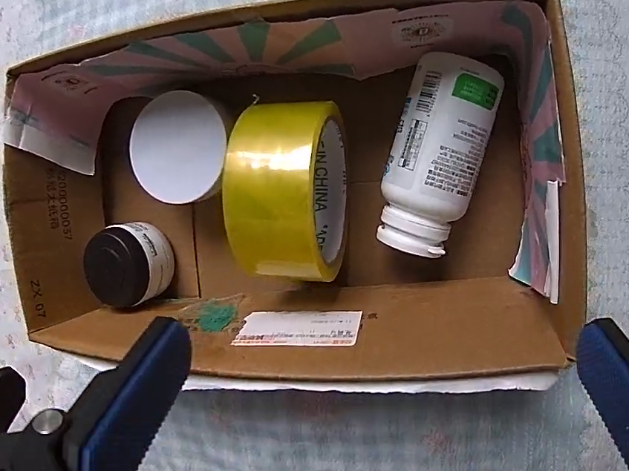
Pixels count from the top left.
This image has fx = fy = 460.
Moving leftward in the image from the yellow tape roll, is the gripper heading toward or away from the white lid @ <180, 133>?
Toward
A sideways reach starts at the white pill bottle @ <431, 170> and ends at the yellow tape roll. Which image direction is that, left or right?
Left
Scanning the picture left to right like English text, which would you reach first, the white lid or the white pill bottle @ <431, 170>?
The white lid
